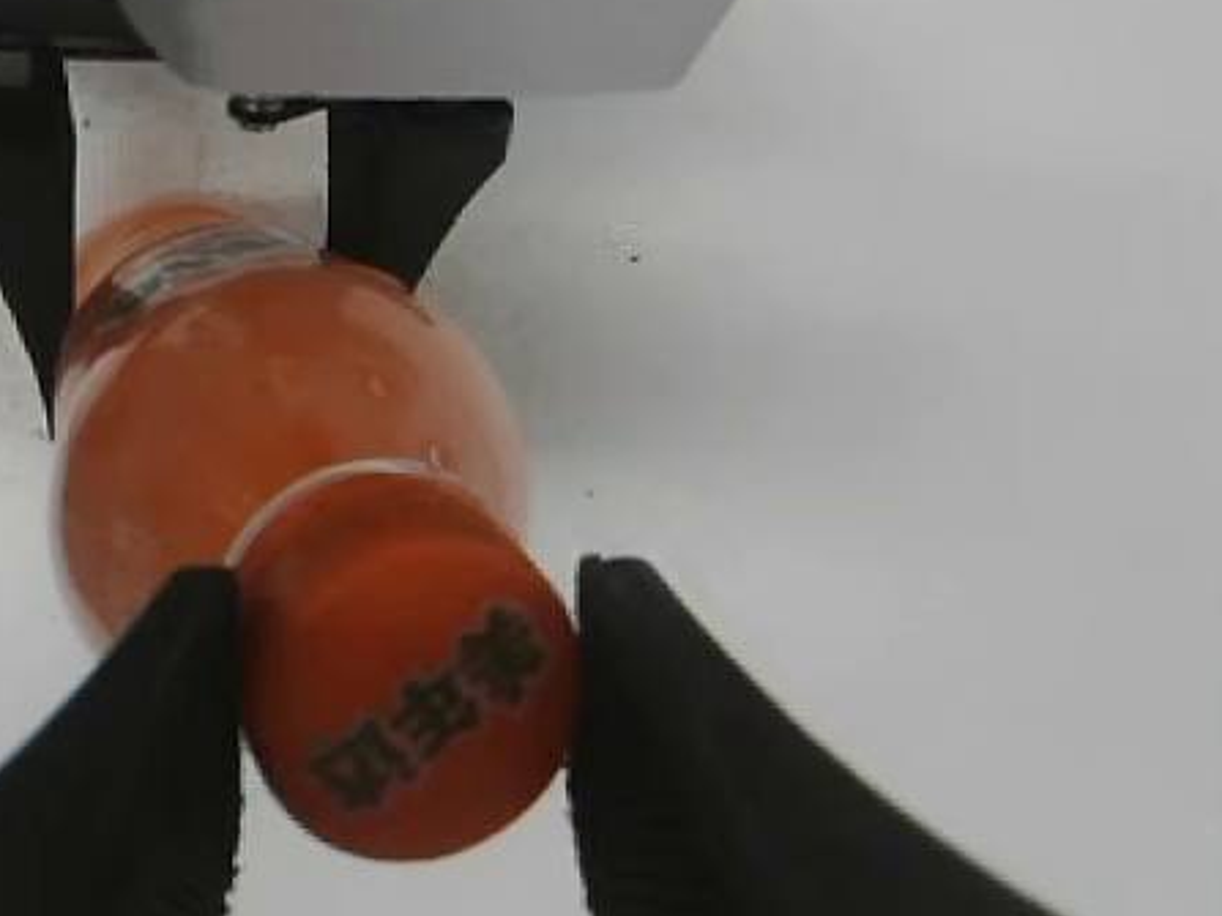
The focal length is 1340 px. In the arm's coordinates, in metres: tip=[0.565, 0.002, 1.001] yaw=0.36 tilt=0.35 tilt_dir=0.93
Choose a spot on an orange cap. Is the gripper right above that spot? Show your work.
Orange cap: at (411, 695)
Where the gripper would land: (411, 671)
Gap right in the picture ≈ -0.002 m
Gap up in the picture ≈ 0.002 m
Picture right, in the arm's axes = (cos(yaw), sin(yaw)) = (cos(0.36), sin(0.36)) = (0.936, 0.352)
Picture up, in the arm's axes = (-sin(yaw), cos(yaw)) = (-0.352, 0.936)
Move = gap right × picture right + gap up × picture up = -0.002 × (0.936, 0.352) + 0.002 × (-0.352, 0.936) = (-0.003, 0.001) m
Goal = tip + move = (0.565, 0.002) + (-0.003, 0.001) = (0.562, 0.003) m
Length of the move = √((-0.003)² + 0.001²) = 0.003 m
Lined up (within 0.02 m)? 0.003 < 0.02, so yes
